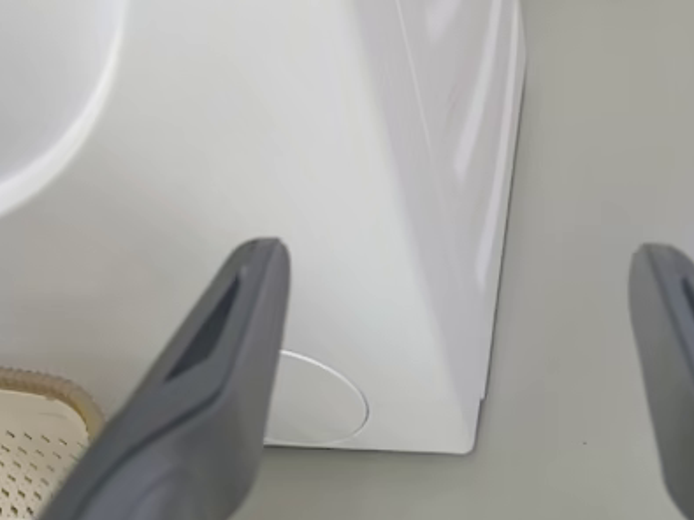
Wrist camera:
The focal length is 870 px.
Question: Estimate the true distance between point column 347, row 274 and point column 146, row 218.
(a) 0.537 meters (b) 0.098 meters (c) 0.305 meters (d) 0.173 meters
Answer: b

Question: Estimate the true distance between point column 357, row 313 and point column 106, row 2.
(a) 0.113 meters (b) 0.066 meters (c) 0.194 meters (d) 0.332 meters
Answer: c

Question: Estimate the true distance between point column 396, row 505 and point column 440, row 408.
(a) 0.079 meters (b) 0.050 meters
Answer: a

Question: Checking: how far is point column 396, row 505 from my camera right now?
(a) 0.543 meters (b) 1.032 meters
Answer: a

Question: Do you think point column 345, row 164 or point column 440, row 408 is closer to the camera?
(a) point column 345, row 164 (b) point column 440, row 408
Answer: a

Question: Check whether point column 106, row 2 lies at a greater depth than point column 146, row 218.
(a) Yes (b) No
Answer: b

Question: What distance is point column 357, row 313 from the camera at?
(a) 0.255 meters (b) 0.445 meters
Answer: b

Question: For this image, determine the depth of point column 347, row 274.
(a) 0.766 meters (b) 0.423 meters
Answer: b

